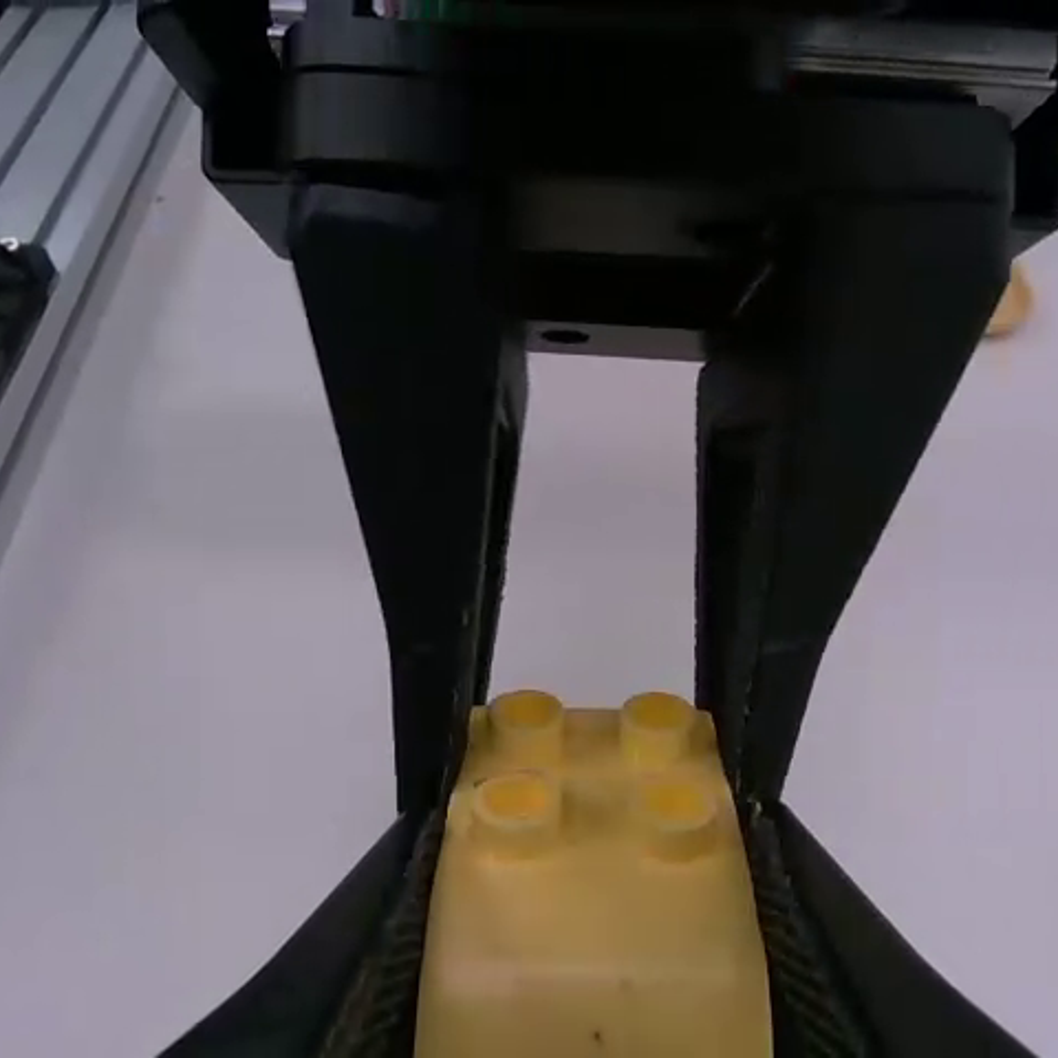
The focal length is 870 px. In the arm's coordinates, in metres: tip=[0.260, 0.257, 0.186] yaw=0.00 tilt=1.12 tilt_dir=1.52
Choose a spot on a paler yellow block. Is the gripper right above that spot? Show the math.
Paler yellow block: at (591, 926)
Going straight down, the gripper lands at: (597, 856)
Offset right in the image ≈ -0.002 m
Offset up in the image ≈ -0.011 m
Image right, in the arm's axes = (cos(yaw), sin(yaw)) = (cos(0.00), sin(0.00)) = (1.000, 0.000)
Image up, in the arm's axes = (-sin(yaw), cos(yaw)) = (0.000, 1.000)
Move = offset right × image right + offset up × image up = -0.002 × (1.000, 0.000) + (-0.011) × (0.000, 1.000) = (-0.002, -0.011) m
Goal = tip + move = (0.260, 0.257) + (-0.002, -0.011) = (0.258, 0.246) m
Length of the move = √((-0.002)² + (-0.011)²) = 0.011 m
Lined up (within 0.02 m)? 0.011 < 0.02, so yes
